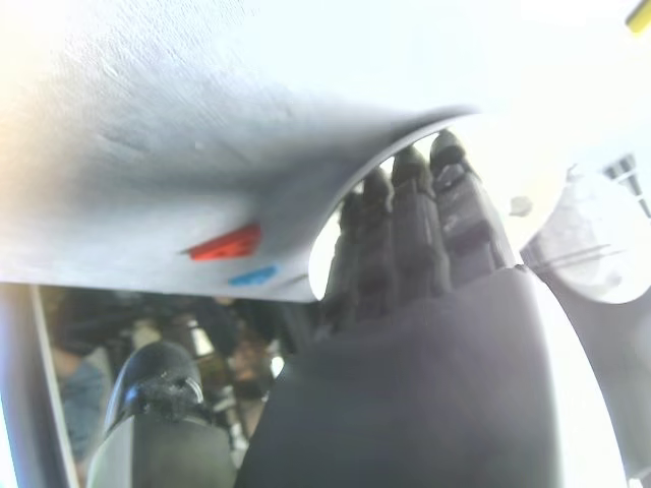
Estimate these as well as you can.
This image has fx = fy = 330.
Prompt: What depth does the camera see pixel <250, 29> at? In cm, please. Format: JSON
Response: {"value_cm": 8.9}

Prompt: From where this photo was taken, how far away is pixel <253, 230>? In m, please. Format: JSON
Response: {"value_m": 0.231}

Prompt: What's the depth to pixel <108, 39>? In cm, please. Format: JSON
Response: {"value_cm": 7.6}

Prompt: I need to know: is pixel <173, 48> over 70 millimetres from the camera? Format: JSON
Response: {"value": true}

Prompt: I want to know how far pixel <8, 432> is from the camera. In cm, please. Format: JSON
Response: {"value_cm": 35.1}

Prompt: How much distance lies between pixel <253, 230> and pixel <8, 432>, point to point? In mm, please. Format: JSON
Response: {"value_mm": 390}

